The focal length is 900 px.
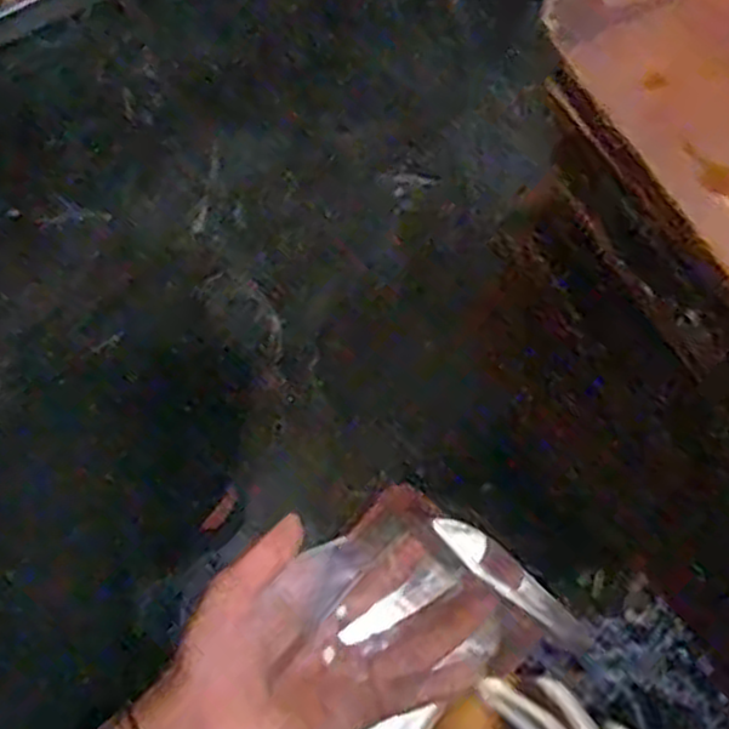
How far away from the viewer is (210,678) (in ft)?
1.253

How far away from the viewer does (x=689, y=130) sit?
400 millimetres

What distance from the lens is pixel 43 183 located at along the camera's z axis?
1184 mm

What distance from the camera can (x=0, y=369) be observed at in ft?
3.305

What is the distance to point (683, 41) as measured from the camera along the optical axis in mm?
411

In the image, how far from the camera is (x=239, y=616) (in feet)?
1.329
